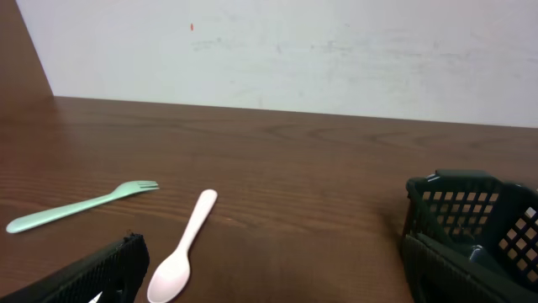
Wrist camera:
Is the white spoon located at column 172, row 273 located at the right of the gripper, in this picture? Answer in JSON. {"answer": false}
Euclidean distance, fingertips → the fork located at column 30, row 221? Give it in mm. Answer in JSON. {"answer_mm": 349}
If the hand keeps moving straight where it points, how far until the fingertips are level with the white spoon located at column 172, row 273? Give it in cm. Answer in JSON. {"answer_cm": 11.4}
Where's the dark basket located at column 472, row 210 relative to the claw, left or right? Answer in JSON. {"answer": "right"}
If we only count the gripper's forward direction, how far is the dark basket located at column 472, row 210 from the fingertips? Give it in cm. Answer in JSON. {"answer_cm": 16.3}
